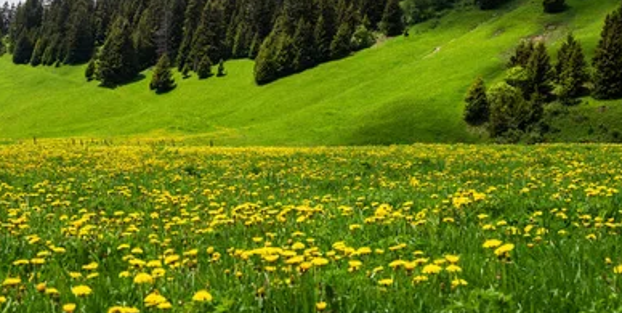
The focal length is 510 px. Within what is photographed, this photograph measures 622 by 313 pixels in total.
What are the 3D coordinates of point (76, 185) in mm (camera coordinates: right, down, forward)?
(-5898, 711, 13007)

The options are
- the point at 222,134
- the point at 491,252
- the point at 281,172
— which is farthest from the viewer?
the point at 222,134

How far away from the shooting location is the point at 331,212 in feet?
29.0

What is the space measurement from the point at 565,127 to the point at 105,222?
50013mm

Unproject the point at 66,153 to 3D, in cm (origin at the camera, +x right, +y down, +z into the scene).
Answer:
(-1176, -18, 2481)

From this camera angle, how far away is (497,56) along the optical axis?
69.8 metres

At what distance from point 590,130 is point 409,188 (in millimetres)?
43405

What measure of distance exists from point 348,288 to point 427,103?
2307 inches

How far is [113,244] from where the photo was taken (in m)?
6.45

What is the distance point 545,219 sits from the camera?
7931 millimetres

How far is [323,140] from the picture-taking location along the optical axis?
184ft

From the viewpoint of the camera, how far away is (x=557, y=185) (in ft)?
37.0

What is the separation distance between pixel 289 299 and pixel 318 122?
193ft

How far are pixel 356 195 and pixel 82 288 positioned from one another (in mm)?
8100

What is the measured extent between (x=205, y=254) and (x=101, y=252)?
4.03ft

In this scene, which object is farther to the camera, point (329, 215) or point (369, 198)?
point (369, 198)

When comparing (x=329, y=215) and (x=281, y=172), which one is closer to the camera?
(x=329, y=215)

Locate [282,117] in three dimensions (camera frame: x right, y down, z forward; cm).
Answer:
(-379, -525, 6900)

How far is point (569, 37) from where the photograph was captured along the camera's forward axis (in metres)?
56.3

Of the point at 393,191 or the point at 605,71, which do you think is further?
the point at 605,71

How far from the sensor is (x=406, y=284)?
443 centimetres

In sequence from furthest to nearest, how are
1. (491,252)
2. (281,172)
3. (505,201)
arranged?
(281,172), (505,201), (491,252)

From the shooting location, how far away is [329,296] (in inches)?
155
